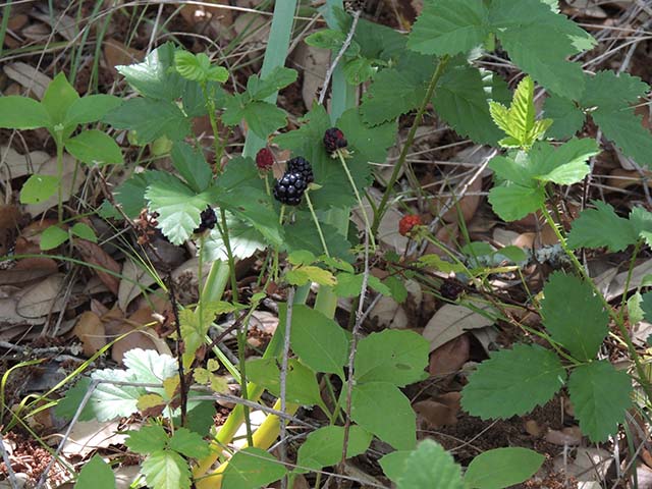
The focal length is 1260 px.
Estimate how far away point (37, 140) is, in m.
0.818
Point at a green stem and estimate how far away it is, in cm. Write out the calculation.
Position in the image: (410, 141)
Edges: (371, 234), (446, 55)
Size in pixels = √((446 − 371)² + (234 − 55)²) = 194 px
Physical size ≈ 9.4 cm
Depth = focal length × physical size / size in pixels = 1260 × 9.4 / 194 = 61.1 cm
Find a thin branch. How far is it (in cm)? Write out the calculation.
Position in the image: (339, 56)
Edges: (319, 104), (360, 10)
Size in pixels = √((360 − 319)² + (104 − 10)²) = 103 px
Physical size ≈ 5.0 cm
Depth = focal length × physical size / size in pixels = 1260 × 5.0 / 103 = 61.2 cm
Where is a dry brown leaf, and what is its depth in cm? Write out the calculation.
Position in the image: (453, 323)
Edges: (424, 335), (490, 308)
Size in pixels = √((490 − 424)² + (335 − 308)²) = 71 px
Physical size ≈ 4.0 cm
Depth = focal length × physical size / size in pixels = 1260 × 4.0 / 71 = 71.0 cm
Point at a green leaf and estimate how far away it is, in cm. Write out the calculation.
Position in the image: (512, 382)
Edges: (462, 403), (560, 363)
Size in pixels = √((560 − 462)² + (403 − 363)²) = 106 px
Physical size ≈ 5.0 cm
Depth = focal length × physical size / size in pixels = 1260 × 5.0 / 106 = 59.4 cm
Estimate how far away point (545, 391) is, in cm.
58.6
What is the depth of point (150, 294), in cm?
74.3
